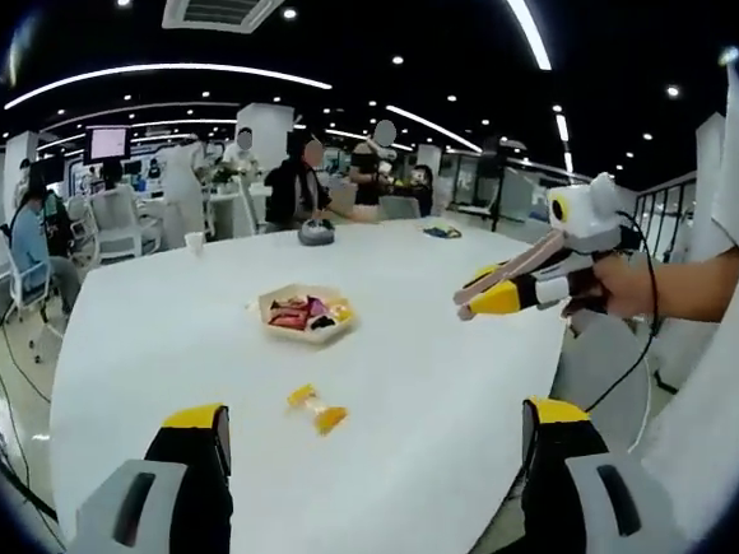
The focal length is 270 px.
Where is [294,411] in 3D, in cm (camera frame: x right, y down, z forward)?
(-8.6, 15.4, 27.4)

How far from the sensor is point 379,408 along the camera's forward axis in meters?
0.288

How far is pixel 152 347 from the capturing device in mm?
315

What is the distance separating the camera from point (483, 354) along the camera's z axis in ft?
1.191

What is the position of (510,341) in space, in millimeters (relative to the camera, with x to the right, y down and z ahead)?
(226, 104, 384)

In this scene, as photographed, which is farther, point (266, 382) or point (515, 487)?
point (266, 382)

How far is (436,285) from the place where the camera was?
20.07 inches

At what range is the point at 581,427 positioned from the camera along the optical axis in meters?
0.063

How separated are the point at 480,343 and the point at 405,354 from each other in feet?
0.403

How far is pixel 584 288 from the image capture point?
156 mm

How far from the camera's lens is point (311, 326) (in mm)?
375

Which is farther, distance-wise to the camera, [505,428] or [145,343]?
[145,343]

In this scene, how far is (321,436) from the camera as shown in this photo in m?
0.251

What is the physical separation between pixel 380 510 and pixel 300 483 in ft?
0.270

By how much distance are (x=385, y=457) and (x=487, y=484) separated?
0.116 meters

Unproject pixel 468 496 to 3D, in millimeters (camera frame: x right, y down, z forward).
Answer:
(99, 221, 192)

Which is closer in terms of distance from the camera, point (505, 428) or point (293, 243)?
point (505, 428)

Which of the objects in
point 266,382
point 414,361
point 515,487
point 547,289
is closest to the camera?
point 547,289

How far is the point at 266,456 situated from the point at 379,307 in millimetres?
290

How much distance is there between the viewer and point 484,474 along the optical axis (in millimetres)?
211

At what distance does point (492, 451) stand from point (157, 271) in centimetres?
71.7

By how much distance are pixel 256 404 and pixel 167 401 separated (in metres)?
0.130

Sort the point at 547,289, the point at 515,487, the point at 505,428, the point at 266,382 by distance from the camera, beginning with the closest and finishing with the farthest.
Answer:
the point at 547,289 < the point at 515,487 < the point at 505,428 < the point at 266,382
